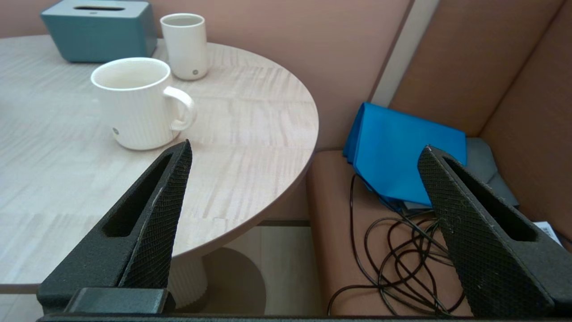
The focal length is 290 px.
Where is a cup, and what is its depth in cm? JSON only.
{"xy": [134, 103], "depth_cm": 34.5}
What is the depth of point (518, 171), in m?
0.70
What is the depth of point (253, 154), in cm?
39.5
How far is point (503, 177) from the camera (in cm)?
73.9
